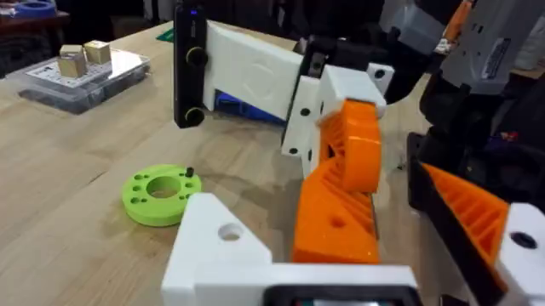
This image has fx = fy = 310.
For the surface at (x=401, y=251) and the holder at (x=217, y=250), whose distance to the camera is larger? surface at (x=401, y=251)
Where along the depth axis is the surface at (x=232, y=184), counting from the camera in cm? 40.0
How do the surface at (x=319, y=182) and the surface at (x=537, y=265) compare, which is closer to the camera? surface at (x=537, y=265)
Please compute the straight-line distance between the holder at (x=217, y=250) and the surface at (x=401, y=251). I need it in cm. 31.0
